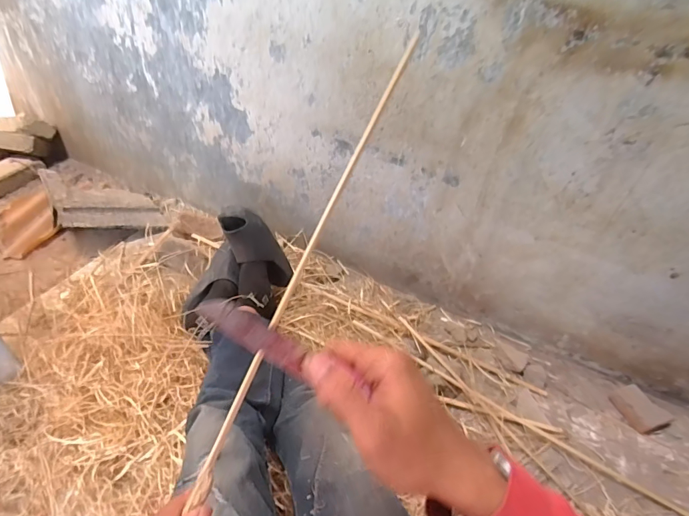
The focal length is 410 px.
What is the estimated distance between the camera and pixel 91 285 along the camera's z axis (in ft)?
3.444

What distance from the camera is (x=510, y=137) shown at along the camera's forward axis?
85.2 centimetres

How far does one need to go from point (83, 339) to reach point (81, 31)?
0.892 meters

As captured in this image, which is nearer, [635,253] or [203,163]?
[635,253]

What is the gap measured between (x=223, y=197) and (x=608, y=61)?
1059 millimetres

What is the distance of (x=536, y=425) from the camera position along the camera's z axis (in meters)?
0.909

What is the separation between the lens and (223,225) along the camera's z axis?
3.254 feet

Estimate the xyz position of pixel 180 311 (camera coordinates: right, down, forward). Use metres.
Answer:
(-0.404, 0.132, 1.010)

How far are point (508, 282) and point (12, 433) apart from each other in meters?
1.126

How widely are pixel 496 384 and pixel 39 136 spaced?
1.680 metres

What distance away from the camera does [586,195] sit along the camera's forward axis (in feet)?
2.753

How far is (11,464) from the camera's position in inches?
29.27

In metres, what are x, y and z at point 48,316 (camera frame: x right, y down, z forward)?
(-0.745, 0.148, 1.028)

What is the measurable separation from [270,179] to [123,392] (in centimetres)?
66.3

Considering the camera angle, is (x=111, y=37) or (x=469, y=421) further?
(x=111, y=37)

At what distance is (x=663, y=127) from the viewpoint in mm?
727

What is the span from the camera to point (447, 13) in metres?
0.779

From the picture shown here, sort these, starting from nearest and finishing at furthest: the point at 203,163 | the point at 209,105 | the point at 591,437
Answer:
1. the point at 591,437
2. the point at 209,105
3. the point at 203,163

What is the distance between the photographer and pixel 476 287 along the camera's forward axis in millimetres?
1095

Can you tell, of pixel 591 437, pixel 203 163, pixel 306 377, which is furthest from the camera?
pixel 203 163

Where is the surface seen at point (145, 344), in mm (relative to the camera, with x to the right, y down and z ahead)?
(-453, 198, 931)

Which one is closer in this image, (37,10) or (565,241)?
(565,241)

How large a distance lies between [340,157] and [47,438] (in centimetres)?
85.8
